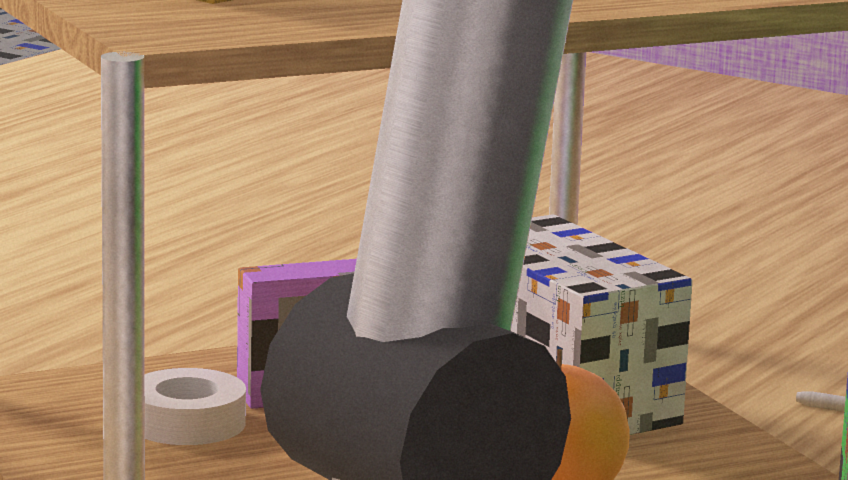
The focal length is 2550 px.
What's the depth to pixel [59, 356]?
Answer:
1.42 m.
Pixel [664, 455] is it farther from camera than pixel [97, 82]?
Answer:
No.
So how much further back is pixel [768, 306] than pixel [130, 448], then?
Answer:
0.50 m.
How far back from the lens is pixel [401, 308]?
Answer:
0.86 m.
